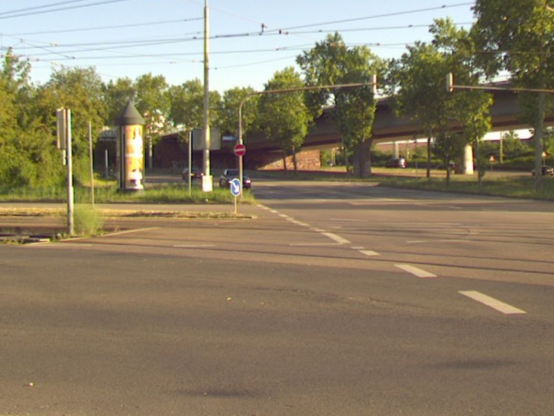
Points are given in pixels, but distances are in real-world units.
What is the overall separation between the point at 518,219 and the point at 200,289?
60.1 ft

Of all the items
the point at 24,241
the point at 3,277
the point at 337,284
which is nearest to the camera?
the point at 337,284

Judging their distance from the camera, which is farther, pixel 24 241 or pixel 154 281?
pixel 24 241

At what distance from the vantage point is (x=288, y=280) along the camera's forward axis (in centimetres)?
1087

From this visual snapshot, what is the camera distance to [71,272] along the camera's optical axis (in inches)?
472

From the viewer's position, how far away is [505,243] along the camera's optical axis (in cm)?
1640

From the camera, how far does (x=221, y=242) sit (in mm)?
17700

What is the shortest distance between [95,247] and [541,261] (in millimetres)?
9219

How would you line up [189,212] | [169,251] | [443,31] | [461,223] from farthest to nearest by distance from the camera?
[443,31], [189,212], [461,223], [169,251]

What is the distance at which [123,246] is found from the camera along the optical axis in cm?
1681

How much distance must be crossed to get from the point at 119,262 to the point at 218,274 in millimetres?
2523

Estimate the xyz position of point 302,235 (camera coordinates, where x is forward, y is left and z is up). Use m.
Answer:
(19.44, -0.67, -0.66)

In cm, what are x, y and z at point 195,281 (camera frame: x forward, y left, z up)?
(1090, 116, -101)

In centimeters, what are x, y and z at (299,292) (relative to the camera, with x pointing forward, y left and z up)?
(960, -28, -102)

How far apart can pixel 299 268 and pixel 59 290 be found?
393 centimetres

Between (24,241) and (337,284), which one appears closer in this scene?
(337,284)

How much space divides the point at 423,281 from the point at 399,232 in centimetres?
1004

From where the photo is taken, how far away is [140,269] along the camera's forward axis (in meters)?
12.2

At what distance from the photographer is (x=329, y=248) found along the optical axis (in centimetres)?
1599

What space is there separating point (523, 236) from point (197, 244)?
789cm

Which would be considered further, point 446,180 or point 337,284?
point 446,180

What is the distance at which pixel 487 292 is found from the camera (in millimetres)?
9391

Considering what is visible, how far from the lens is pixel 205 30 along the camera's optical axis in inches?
1768
